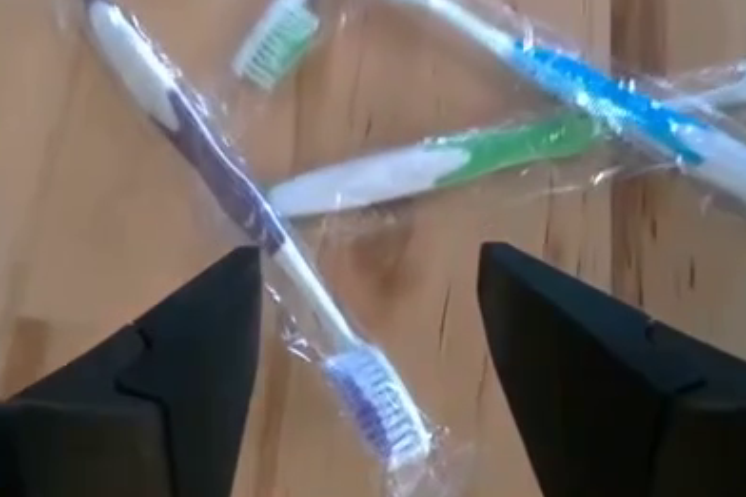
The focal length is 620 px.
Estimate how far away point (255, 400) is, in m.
0.17
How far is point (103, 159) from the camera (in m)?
0.20
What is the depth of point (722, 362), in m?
0.06
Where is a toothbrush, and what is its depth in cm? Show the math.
Pixel: (667, 132)
Endpoints: (613, 132), (638, 91)
Size in the image = sqrt((638 - 613)^2 + (132 - 91)^2) = 48 px
True size ≈ 1.4 cm
Depth = focal length * true size / size in the image = 620 * 1.4 / 48 = 18.1 cm
